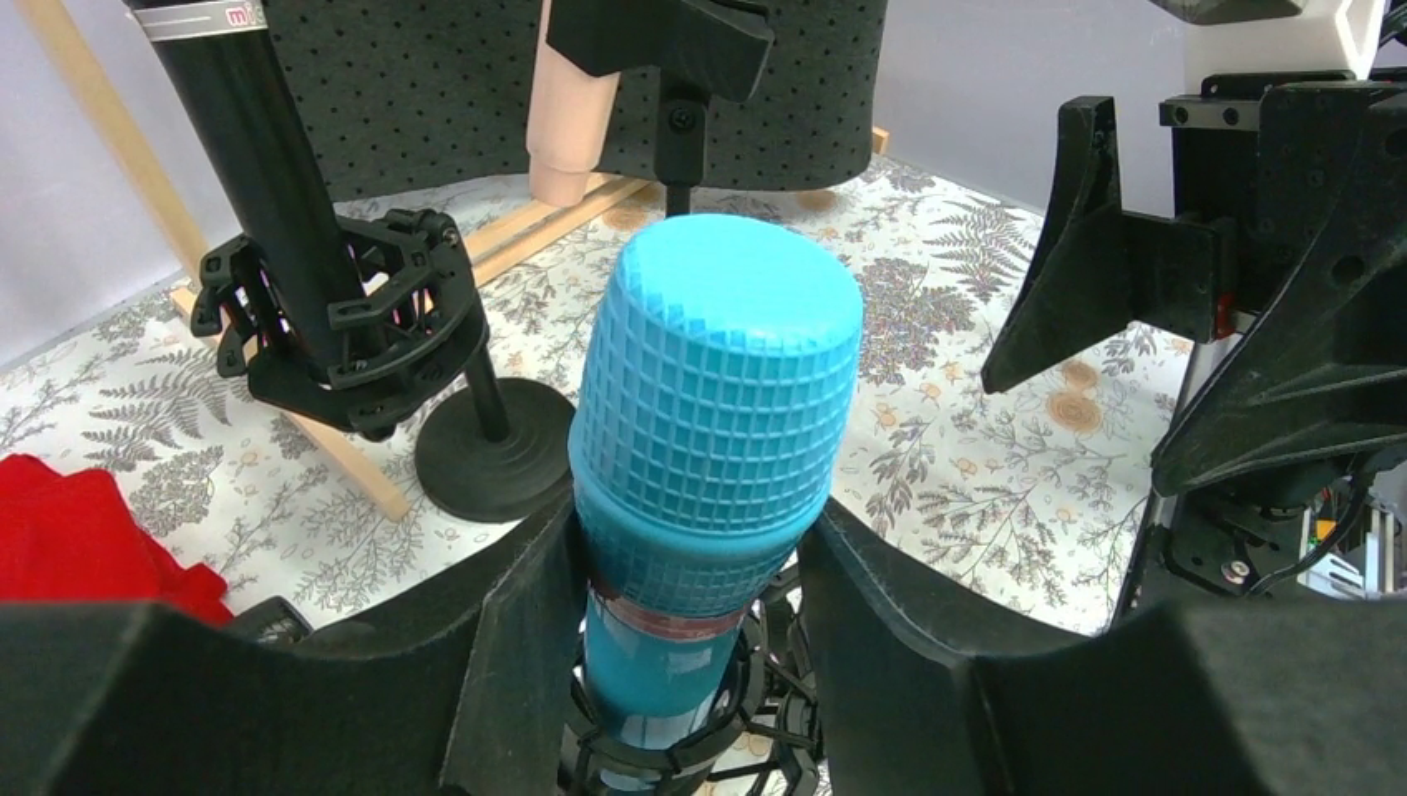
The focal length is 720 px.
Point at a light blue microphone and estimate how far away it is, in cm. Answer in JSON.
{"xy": [730, 315], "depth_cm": 8.5}
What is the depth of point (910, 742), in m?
0.067
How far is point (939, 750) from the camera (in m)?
0.060
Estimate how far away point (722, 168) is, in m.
0.607
